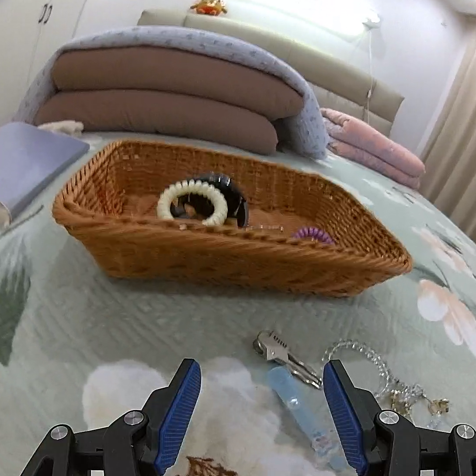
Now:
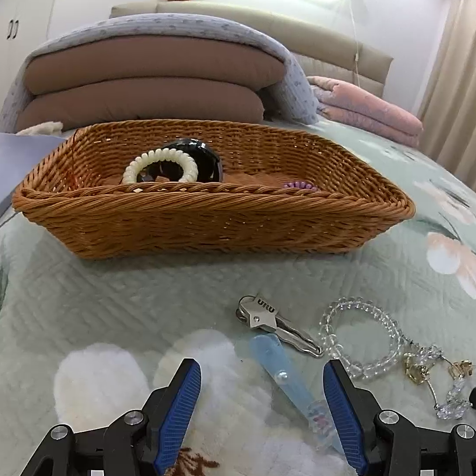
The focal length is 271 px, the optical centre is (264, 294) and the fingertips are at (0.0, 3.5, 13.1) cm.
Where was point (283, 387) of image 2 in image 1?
[293, 412]
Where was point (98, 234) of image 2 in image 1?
[133, 258]
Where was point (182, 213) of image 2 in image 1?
[216, 252]
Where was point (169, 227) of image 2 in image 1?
[199, 261]
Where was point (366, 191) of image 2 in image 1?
[370, 242]
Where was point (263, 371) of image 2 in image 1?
[275, 397]
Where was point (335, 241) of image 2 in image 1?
[340, 287]
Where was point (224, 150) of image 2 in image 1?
[244, 185]
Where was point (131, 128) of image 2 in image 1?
[160, 150]
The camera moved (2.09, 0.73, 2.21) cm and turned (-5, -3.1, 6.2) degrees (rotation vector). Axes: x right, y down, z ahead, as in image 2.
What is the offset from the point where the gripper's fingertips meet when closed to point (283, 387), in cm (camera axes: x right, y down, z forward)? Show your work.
In image 1: (293, 412)
Lens distortion: small
With the camera's turn undone = (293, 412) rotated by (5, 3.1, -6.2) degrees = (318, 381)
Shift in x = 318 − 283 = 35 px
Pixels from centre = 318 − 264 = 54 px
Depth = (focal length × move right − pixels from centre × move ahead) ÷ shift = (271 × 2.09 − 54 × 2.21) ÷ 35 = (566.39 − 119.34) ÷ 35 = 447.05 ÷ 35 = 12.8 cm
Right of the camera ≈ 0.9 cm
Down from the camera ≈ 4.6 cm
From the fingertips = (right, down, depth) − fingertips = (0.9, 4.6, 12.8) − (0.0, 3.5, 13.1) = (0.9, 1.1, -0.3) cm
Between the fingers? maybe
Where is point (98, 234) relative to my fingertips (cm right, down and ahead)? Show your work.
In image 1: (133, 258)
Lens distortion: too large to triangulate
Depth by eye ≈ 13.3 cm
Right of the camera ≈ -9.6 cm
Down from the camera ≈ -3.5 cm
From the fingertips = (right, down, depth) − fingertips = (-9.6, -3.5, 13.3) − (0.0, 3.5, 13.1) = (-9.6, -7.0, 0.2) cm
Between the fingers? no
